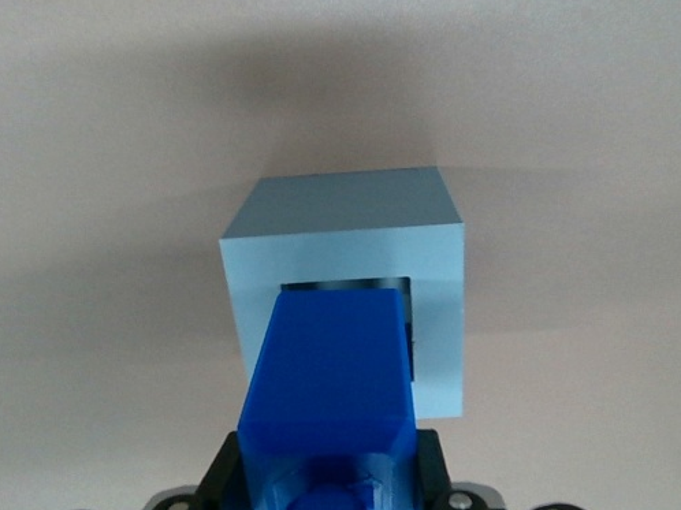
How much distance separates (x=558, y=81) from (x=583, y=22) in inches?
1.05

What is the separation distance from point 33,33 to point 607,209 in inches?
11.39

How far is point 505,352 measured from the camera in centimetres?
30.4

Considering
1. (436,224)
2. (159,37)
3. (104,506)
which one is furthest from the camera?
(104,506)

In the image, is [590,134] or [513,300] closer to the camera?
[590,134]

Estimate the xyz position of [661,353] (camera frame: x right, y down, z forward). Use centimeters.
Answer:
(19.1, 5.9, 30.0)

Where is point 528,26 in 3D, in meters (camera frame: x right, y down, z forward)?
(0.085, -0.103, 0.234)

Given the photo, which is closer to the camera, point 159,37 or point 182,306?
point 159,37

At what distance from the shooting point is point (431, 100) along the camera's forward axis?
24.9cm

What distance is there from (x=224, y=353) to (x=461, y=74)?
20.1 centimetres

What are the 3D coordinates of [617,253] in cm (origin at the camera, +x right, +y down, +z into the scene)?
(15.0, -0.1, 27.6)

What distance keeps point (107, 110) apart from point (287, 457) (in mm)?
200

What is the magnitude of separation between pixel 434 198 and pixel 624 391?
0.199m

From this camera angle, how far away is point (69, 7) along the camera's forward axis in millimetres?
241

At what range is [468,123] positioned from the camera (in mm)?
253

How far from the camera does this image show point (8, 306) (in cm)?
30.6

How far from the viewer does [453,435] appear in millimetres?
332

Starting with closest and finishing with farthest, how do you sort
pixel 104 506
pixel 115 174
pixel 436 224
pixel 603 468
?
pixel 436 224 → pixel 115 174 → pixel 603 468 → pixel 104 506

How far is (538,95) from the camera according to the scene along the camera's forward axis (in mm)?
246

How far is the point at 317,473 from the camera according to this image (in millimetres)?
136

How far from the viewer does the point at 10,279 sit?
29.9 cm

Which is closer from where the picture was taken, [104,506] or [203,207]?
[203,207]

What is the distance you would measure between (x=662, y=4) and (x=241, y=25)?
189 millimetres
